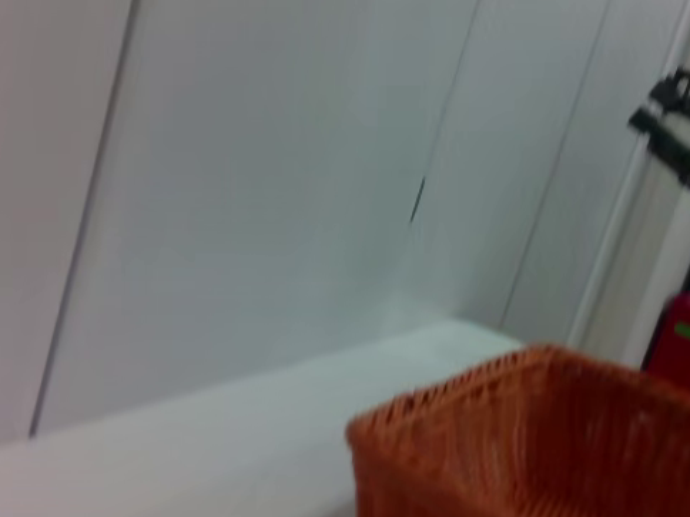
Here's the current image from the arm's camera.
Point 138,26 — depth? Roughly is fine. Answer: 0.51 m.
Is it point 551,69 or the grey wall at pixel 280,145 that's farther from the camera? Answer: Point 551,69.
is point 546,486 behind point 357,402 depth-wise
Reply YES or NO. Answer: NO.
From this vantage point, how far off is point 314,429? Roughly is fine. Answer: 0.70 m.
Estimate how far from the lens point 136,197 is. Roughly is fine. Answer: 0.56 m.
